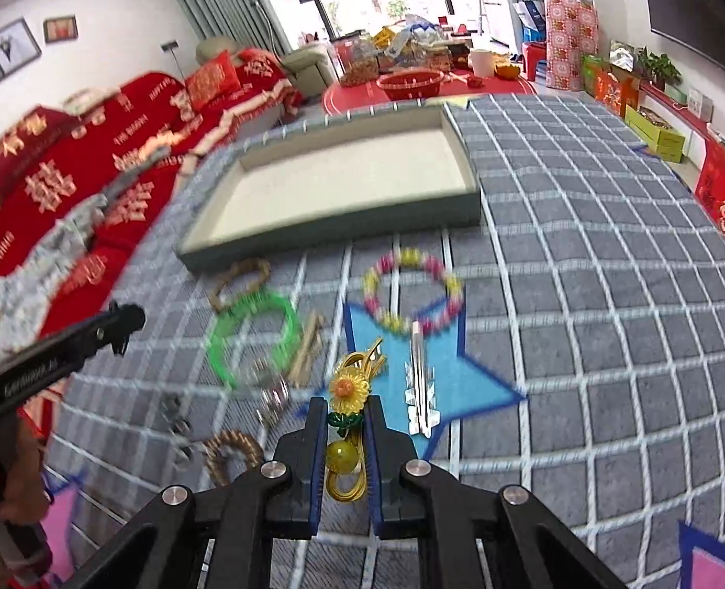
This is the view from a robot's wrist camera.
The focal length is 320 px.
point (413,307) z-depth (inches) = 8.5
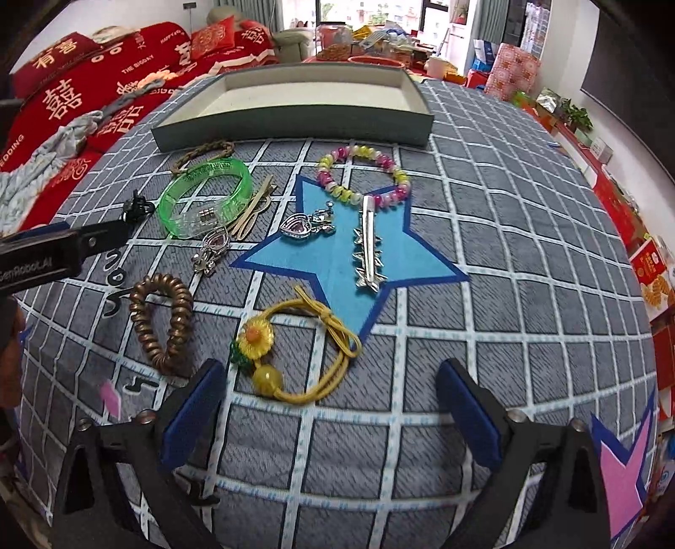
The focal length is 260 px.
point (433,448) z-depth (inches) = 3.8
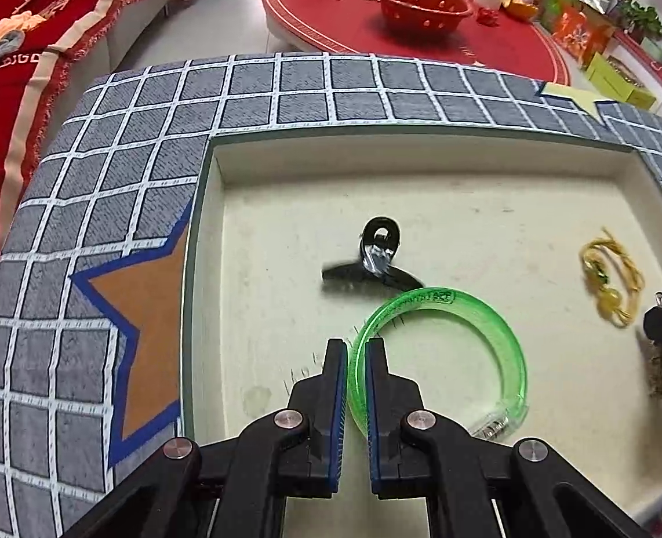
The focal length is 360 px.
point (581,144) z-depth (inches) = 7.2
